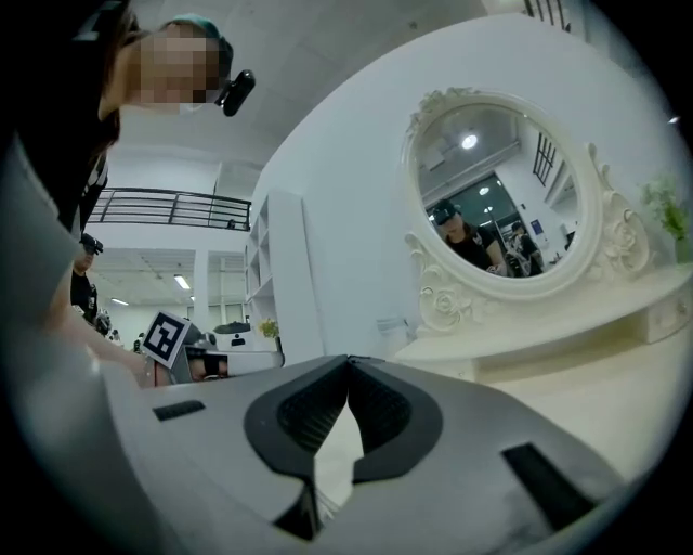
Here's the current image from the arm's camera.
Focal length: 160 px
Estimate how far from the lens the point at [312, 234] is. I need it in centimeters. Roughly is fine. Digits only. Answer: 104
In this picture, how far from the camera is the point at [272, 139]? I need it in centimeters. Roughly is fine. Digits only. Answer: 366
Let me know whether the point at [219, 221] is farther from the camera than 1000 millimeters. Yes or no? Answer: yes
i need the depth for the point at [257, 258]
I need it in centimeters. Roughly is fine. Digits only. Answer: 132
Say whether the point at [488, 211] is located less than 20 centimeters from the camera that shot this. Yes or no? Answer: no
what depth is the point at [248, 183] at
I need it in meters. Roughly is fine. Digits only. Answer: 3.94
